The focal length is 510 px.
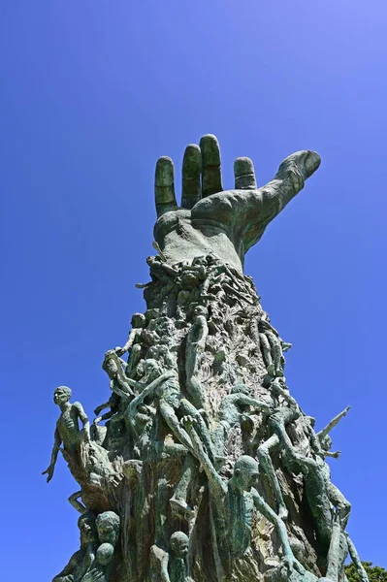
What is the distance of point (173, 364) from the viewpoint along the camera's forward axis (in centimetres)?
603

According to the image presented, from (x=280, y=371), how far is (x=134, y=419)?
2062 mm

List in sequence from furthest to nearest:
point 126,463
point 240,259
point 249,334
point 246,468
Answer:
point 240,259 > point 249,334 > point 126,463 > point 246,468

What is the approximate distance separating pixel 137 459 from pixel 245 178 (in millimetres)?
6968

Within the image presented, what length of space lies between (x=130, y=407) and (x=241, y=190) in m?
5.72

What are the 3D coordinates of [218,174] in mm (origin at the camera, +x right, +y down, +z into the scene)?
(541, -2509, 10844)

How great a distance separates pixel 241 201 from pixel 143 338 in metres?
3.92

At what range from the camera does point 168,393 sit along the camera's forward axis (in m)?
5.48

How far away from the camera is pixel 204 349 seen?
6.17 metres

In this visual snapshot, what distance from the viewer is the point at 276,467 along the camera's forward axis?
5324mm

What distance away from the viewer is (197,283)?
719 centimetres

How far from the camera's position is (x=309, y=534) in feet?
16.6

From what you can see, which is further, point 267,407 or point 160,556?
point 267,407

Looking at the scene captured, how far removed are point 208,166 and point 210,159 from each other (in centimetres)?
17

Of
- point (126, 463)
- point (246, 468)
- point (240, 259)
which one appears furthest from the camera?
point (240, 259)

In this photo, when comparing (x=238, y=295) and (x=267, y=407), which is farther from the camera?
(x=238, y=295)

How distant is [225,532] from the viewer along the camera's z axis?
430cm

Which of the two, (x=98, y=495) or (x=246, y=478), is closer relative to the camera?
(x=246, y=478)

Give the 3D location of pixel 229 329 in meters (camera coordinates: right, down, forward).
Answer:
(0.48, 0.52, 6.80)

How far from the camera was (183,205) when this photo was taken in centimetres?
1067

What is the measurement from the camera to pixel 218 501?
4398 millimetres

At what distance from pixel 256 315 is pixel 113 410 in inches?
96.8

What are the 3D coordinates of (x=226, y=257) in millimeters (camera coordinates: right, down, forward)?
(553, -562, 8477)
